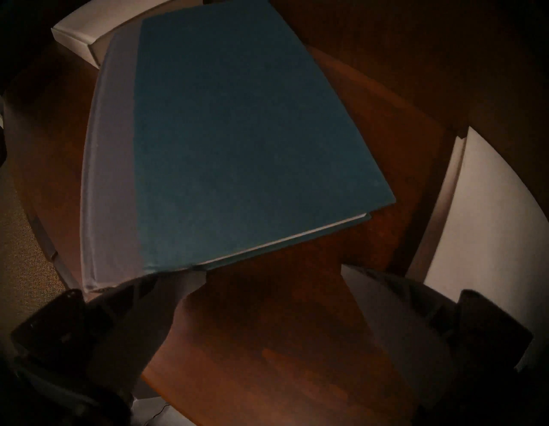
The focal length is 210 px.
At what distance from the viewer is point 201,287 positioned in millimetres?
114

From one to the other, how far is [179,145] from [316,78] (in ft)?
0.31

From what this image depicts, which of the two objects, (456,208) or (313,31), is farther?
(313,31)

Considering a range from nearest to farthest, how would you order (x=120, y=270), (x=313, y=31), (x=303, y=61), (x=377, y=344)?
(x=120, y=270), (x=377, y=344), (x=303, y=61), (x=313, y=31)

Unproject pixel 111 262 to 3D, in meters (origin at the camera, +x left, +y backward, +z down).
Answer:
(0.074, -0.088, 0.024)

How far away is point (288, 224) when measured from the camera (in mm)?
95

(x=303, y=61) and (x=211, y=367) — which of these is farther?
(x=303, y=61)

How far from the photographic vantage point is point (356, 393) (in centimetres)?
9.8

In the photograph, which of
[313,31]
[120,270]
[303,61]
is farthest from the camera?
[313,31]

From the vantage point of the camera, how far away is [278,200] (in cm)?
9.9

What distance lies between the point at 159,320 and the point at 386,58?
24.6 cm

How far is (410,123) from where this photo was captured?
0.553 feet

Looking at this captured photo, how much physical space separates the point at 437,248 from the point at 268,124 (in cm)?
11.9

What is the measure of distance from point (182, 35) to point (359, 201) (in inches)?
6.87

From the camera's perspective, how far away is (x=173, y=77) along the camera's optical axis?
0.400 ft

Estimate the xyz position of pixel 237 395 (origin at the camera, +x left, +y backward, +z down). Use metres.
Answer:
(0.018, -0.096, 0.097)

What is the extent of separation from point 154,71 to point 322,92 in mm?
112

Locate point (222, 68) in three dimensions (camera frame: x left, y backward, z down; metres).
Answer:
(0.031, -0.125, -0.092)

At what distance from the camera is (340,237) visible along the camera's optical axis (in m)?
0.13

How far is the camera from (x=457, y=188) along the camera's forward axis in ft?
0.41

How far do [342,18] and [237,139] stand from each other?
0.536 ft

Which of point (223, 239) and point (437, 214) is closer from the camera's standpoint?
point (223, 239)

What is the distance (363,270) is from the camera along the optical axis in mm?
96
